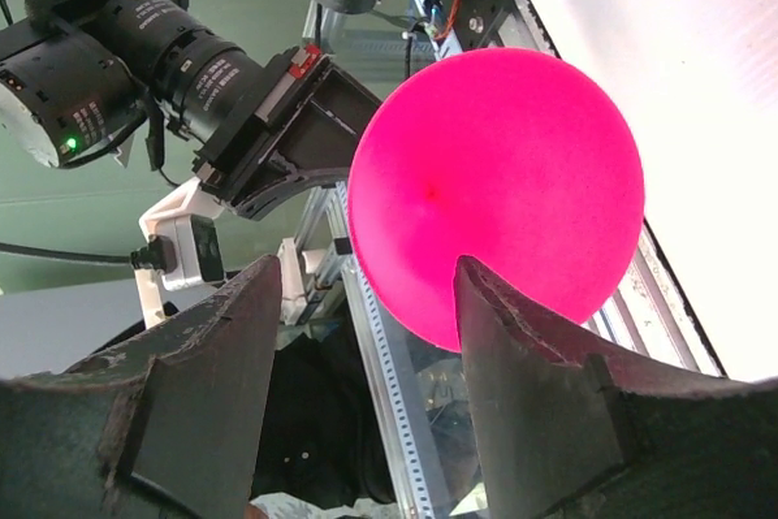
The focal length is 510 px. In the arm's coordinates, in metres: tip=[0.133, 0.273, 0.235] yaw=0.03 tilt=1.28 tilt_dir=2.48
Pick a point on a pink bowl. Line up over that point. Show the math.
Pink bowl: pixel (500, 158)
Spot straight below the gripper: (495, 246)
Error right in the image: about 0.004 m
Error up in the image: about 0.030 m
Image right, in the arm's axes = (cos(yaw), sin(yaw)) = (cos(0.03), sin(0.03)) = (1.000, 0.030)
Image up, in the arm's axes = (-sin(yaw), cos(yaw)) = (-0.030, 1.000)
Move = error right * image right + error up * image up = 0.004 * (1.000, 0.030) + 0.030 * (-0.030, 1.000) = (0.003, 0.030) m
New position = tip + move = (0.133, 0.273) + (0.003, 0.030) = (0.136, 0.303) m
Length of the move = sqrt(0.003^2 + 0.030^2) = 0.030 m
Already lined up (within 0.02 m)? 0.030 >= 0.02, so no
